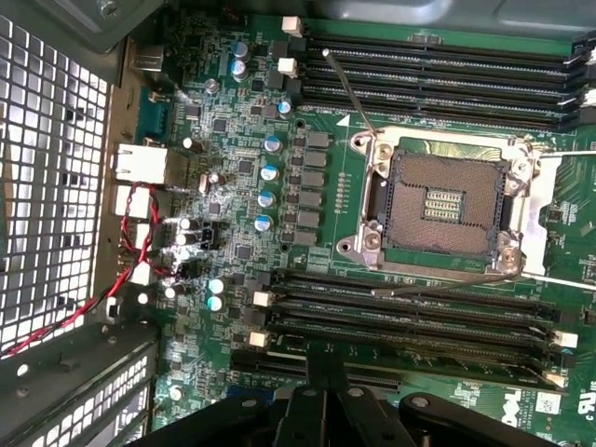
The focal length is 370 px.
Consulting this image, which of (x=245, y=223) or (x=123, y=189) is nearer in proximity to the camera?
(x=123, y=189)

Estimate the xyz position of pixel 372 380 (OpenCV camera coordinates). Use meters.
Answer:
(0.040, 0.080, 0.192)

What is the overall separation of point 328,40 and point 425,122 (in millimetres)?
66

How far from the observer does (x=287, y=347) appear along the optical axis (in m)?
0.181

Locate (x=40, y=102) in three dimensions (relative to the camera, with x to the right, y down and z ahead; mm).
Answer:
(-91, -44, 128)

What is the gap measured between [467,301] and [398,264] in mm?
40

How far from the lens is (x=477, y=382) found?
0.163 m

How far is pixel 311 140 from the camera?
7.48 inches

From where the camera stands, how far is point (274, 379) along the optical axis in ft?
0.660

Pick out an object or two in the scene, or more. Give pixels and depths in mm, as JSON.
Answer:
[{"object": "empty CPU socket", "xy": [442, 204], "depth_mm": 191}]

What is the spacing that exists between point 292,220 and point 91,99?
0.108 m

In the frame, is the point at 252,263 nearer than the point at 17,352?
No

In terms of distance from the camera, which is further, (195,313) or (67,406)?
(195,313)

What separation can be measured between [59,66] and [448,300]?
0.202 m

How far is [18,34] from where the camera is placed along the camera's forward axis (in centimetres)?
11.6

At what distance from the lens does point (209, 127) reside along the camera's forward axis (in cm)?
20.0

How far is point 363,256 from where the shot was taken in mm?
194

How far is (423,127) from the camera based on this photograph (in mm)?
192
